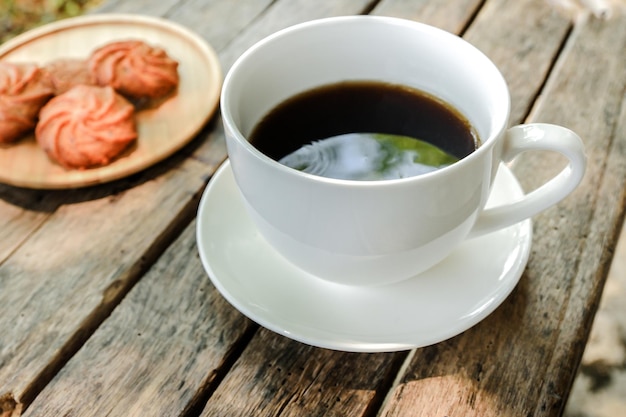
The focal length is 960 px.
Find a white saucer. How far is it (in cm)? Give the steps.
Pixel: (356, 305)
Endpoints: (206, 269), (509, 290)
Size in pixels = sqrt((509 - 206)**2 + (290 - 269)**2) = 304 px
Physical size ~ 10.7 cm
Depth = focal length * physical size / size in pixels = 960 * 10.7 / 304 = 33.8 cm
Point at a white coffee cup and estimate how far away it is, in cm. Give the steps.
Pixel: (398, 205)
Endpoints: (224, 124), (578, 181)
Size in pixels = sqrt((578 - 224)**2 + (181 - 124)**2) = 359 px
Physical size ~ 12.0 cm
Depth = focal length * physical size / size in pixels = 960 * 12.0 / 359 = 32.1 cm
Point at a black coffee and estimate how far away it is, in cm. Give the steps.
Pixel: (364, 131)
Endpoints: (252, 131), (476, 135)
Size in pixels = sqrt((476 - 252)**2 + (135 - 131)**2) = 224 px
Physical size ~ 8.4 cm
Depth = focal length * physical size / size in pixels = 960 * 8.4 / 224 = 36.0 cm
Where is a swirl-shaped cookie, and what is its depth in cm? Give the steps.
Pixel: (86, 126)
Endpoints: (36, 137), (133, 116)
Size in pixels = sqrt((133 - 36)**2 + (137 - 116)**2) = 99 px
Physical size ~ 4.2 cm
Depth = focal length * physical size / size in pixels = 960 * 4.2 / 99 = 40.7 cm
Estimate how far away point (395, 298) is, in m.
0.33
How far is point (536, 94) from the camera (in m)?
0.44
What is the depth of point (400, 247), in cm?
31.0
